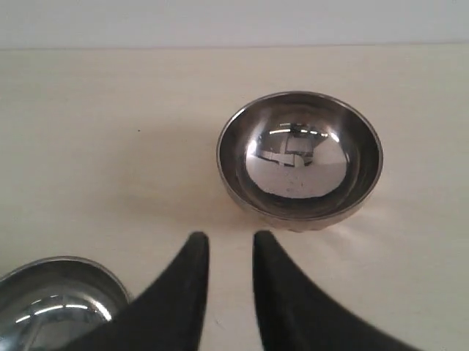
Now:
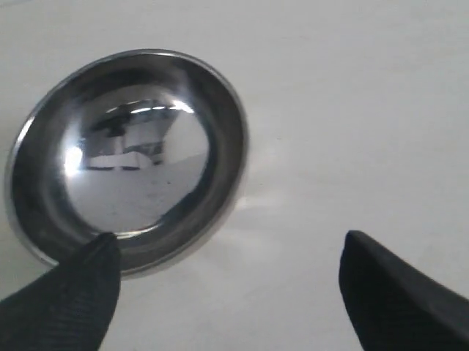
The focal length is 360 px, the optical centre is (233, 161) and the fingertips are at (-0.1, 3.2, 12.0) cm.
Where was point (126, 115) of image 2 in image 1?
[292, 130]
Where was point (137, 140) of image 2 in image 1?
[296, 148]
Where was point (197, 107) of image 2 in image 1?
[343, 140]
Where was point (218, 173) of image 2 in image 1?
[350, 187]
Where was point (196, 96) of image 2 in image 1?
[344, 131]
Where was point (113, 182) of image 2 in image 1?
[274, 170]
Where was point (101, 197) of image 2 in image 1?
[265, 176]
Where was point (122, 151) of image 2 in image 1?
[284, 152]
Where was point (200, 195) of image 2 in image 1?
[333, 196]
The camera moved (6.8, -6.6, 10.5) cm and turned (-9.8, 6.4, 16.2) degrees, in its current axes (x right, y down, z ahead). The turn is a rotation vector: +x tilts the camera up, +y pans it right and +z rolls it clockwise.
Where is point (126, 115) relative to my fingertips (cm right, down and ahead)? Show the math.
Same point in image 1: (292, 130)
Lens distortion: small
With the camera's turn undone = (292, 130) rotated by (9.8, -6.4, -16.2) degrees = (233, 58)
Parallax in x = 233 - 126 = 107 px
Pixels from centre = 233 - 233 = 0 px
Depth = (focal length * move right - pixels from centre * move ahead) / parallax = (360 * 6.8 - 0 * 10.5) / 107 = (2448 - 0) / 107 = 2448 / 107 = 22.9 cm
Right of the camera = (x - centre x) * depth / focal length = (126 - 233) * 22.9 / 360 = -6.8 cm
Down from the camera = (y - centre y) * depth / focal length = (115 - 161) * 22.9 / 360 = -2.9 cm
From the fingertips = (right, down, depth) - fingertips = (-6.8, -2.9, 22.9) - (-0.1, 3.2, 12.0) = (-6.7, -6.1, 10.9) cm
Between the fingers? no
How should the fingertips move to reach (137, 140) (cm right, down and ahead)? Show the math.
Same point in image 1: (296, 148)
Lens distortion: small
With the camera's turn undone = (296, 148) rotated by (9.8, -6.4, -16.2) degrees = (242, 75)
Parallax in x = 242 - 137 = 105 px
Pixels from centre = 242 - 233 = 9 px
Depth = (focal length * move right - pixels from centre * move ahead) / parallax = (360 * 6.8 - 9 * 10.5) / 105 = (2448 - 94.5) / 105 = 2353.5 / 105 = 22.4 cm
Right of the camera = (x - centre x) * depth / focal length = (137 - 233) * 22.4 / 360 = -6.0 cm
Down from the camera = (y - centre y) * depth / focal length = (140 - 161) * 22.4 / 360 = -1.3 cm
From the fingertips = (right, down, depth) - fingertips = (-6.0, -1.3, 22.4) - (-0.1, 3.2, 12.0) = (-5.9, -4.5, 10.4) cm
Between the fingers? no
